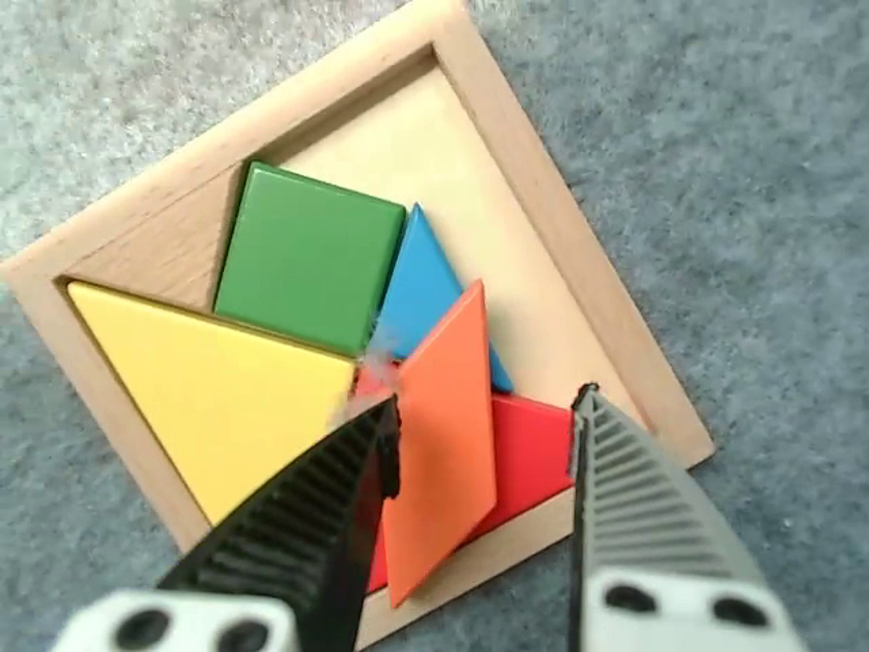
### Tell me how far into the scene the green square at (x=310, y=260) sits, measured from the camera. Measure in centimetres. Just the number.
13.7

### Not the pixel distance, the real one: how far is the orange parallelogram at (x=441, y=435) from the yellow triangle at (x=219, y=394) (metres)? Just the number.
0.052

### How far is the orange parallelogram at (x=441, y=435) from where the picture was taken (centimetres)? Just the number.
13.3

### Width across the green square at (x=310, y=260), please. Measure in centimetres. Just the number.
3.6

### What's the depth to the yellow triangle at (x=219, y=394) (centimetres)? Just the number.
14.1

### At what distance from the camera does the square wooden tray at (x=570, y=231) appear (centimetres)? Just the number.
13.7

